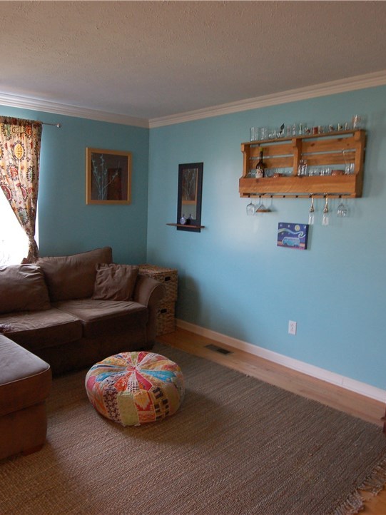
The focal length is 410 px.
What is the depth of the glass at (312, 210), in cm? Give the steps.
Edge pixels: (312, 197), (311, 225)
Physical size: about 22.2 cm
Apparent size = sqrt((312 - 311)^2 + (225 - 197)^2) = 28 px
Distance from the camera = focal length * physical size / apparent size = 410 * 22.2 / 28 = 325.1 cm
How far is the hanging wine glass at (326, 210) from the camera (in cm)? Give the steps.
Edge pixels: (326, 196), (325, 225)
Physical size: about 22.9 cm
Apparent size = sqrt((326 - 325)^2 + (225 - 196)^2) = 29 px
Distance from the camera = focal length * physical size / apparent size = 410 * 22.9 / 29 = 323.8 cm
